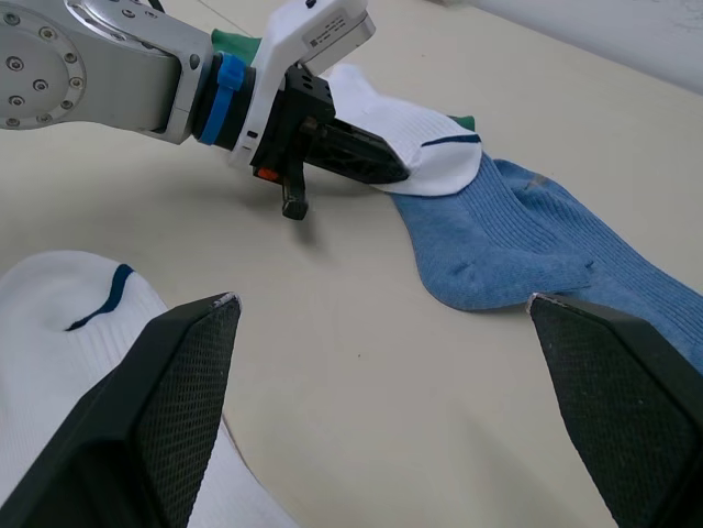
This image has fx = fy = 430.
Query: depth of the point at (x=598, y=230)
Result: 27.2 cm
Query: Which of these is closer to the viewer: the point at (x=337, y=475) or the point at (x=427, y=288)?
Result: the point at (x=337, y=475)
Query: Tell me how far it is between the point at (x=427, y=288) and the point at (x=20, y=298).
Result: 20.2 cm
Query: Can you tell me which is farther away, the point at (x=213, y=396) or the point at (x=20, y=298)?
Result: the point at (x=20, y=298)
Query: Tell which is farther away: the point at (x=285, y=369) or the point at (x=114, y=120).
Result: the point at (x=114, y=120)
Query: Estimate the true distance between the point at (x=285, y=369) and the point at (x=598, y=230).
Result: 21.5 cm
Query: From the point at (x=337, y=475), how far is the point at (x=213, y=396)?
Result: 9.6 cm
